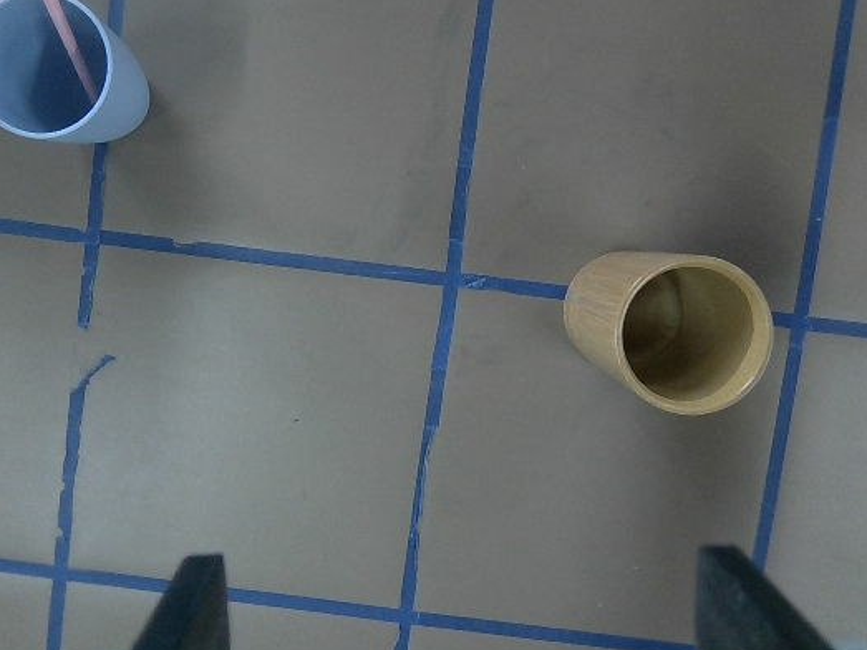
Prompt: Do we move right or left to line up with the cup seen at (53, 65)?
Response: left

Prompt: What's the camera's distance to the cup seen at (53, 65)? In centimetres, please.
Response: 48.3

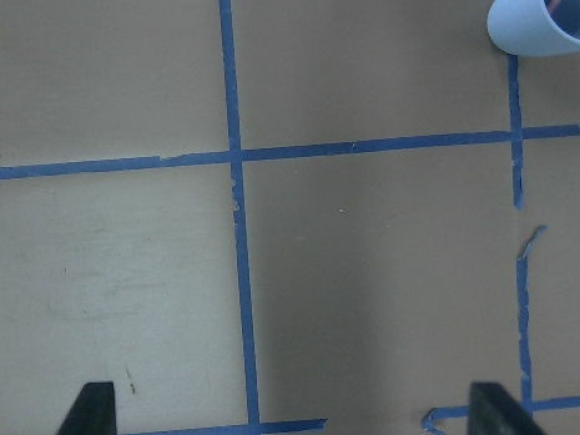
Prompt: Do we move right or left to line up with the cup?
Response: right

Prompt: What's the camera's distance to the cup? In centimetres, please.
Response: 46.4

